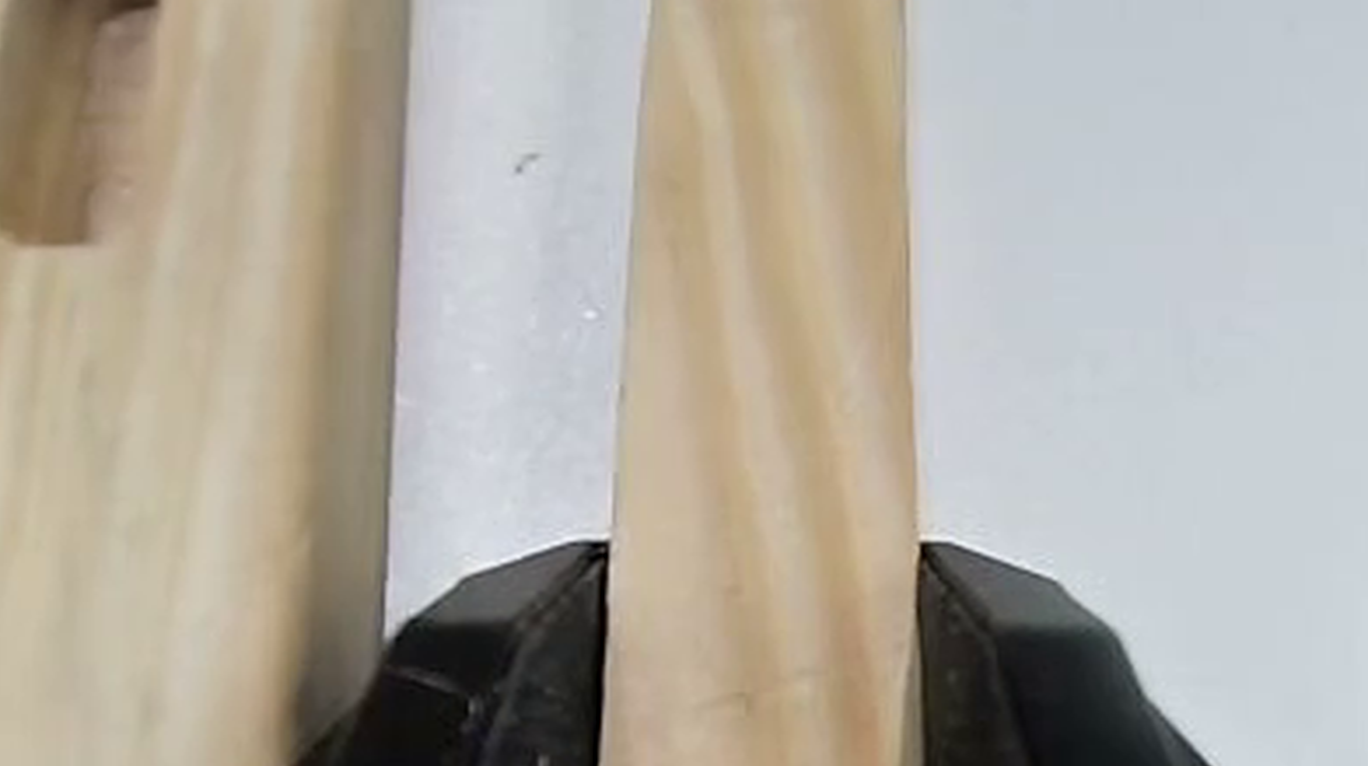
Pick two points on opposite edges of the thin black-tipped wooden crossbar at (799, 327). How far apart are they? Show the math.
Physical size: about 2.5 cm
Edges: (628, 327), (911, 327)
Size in pixels = 911 - 628 = 283 px
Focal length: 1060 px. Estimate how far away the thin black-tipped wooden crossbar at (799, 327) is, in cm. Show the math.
Depth = focal length * physical size / size in pixels = 1060 * 2.5 / 283 = 9.4 cm
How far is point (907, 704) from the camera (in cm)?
8.4
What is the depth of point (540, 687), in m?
0.070
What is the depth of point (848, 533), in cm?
8.8
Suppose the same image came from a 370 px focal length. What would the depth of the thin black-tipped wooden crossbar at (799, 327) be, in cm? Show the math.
Depth = focal length * physical size / size in pixels = 370 * 2.5 / 283 = 3.3 cm
